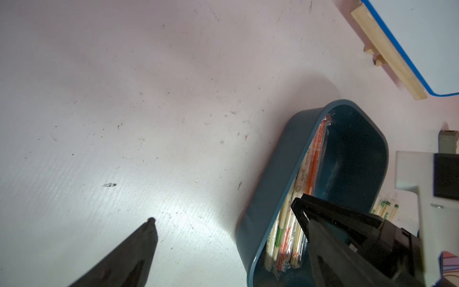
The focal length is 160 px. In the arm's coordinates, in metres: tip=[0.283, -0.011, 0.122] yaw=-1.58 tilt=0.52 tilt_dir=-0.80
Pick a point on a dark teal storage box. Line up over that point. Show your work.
Dark teal storage box: at (354, 164)
Spot straight below the gripper: (196, 176)
Gap right in the picture ≈ 0.265 m
Gap up in the picture ≈ -0.008 m, after correcting for the viewing angle (in raw pixels, the point is above the landing spot)
Picture right, in the arm's axes = (cos(yaw), sin(yaw)) = (cos(-1.58), sin(-1.58)) = (-0.009, -1.000)
Picture up, in the arm's axes = (-sin(yaw), cos(yaw)) = (1.000, -0.009)
Move = gap right × picture right + gap up × picture up = 0.265 × (-0.009, -1.000) + (-0.008) × (1.000, -0.009) = (-0.010, -0.265) m
Goal = tip + move = (0.283, -0.011) + (-0.010, -0.265) = (0.273, -0.276) m
Length of the move = √((-0.010)² + (-0.265)²) = 0.265 m
Lined up before the move (within 0.02 m)? 0.265 ≥ 0.02, so no
